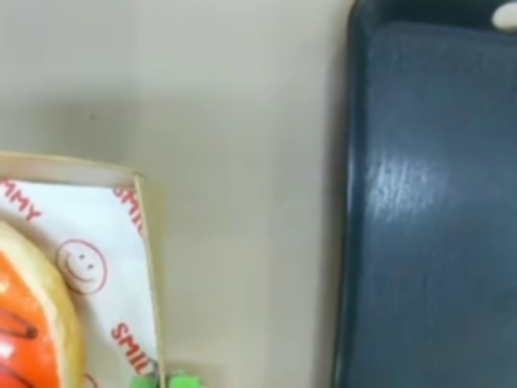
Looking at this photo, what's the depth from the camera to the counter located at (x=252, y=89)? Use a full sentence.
From where the picture was taken, the counter located at (x=252, y=89) is about 35.2 cm away.
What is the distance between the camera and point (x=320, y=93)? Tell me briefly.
Point (x=320, y=93) has a depth from the camera of 35.5 cm.
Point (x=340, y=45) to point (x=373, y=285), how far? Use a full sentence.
The direct distance between point (x=340, y=45) and point (x=373, y=285) works out to 14.7 cm.
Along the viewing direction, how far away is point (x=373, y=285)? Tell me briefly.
Measured from the camera, point (x=373, y=285) is 37.2 cm away.
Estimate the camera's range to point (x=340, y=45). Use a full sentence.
Seen from the camera, point (x=340, y=45) lies at a depth of 35.2 cm.
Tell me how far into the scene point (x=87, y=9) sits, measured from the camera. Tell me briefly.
Measured from the camera, point (x=87, y=9) is 33.7 cm away.
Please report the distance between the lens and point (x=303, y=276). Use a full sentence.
Seen from the camera, point (x=303, y=276) lies at a depth of 36.8 cm.
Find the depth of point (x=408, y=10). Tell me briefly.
The picture puts point (x=408, y=10) at a depth of 34.9 cm.
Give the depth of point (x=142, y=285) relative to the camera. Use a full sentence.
The distance between the camera and point (x=142, y=285) comes out to 14.8 cm.
